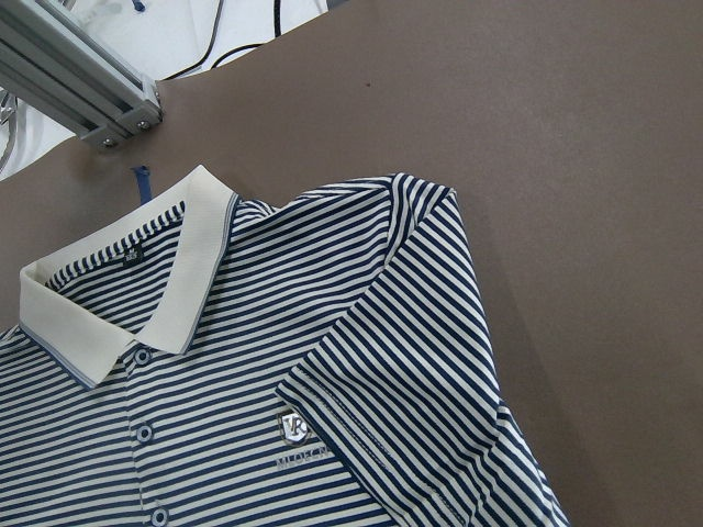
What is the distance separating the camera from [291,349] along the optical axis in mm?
308

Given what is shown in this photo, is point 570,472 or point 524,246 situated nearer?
point 570,472

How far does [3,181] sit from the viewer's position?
44.2 cm

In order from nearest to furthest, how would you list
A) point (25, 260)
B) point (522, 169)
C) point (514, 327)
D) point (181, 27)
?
point (514, 327) → point (522, 169) → point (25, 260) → point (181, 27)

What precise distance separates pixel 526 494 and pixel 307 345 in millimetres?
143

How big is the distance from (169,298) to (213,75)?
180 mm

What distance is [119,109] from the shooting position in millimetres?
376

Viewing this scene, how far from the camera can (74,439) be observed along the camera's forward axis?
33.9 cm

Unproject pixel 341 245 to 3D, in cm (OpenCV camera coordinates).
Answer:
(-0.7, -1.0, 31.4)

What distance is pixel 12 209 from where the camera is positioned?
0.429 meters

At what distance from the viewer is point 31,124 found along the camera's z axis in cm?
62.1

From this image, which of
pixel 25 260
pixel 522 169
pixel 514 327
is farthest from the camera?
pixel 25 260

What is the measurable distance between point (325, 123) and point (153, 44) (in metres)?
0.361

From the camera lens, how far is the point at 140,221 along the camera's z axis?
37.4cm

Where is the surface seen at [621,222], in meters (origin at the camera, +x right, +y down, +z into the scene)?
(0.143, -0.021, 0.270)

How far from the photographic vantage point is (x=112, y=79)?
0.350m

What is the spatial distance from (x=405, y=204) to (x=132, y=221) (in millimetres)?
209

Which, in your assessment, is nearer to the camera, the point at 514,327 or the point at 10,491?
the point at 514,327

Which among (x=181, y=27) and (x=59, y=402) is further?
(x=181, y=27)

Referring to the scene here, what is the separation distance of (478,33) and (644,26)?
9.6 cm

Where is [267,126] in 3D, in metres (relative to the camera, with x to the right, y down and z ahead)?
(-0.062, -0.098, 0.368)

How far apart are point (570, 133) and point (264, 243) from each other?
0.646ft

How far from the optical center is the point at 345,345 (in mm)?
291
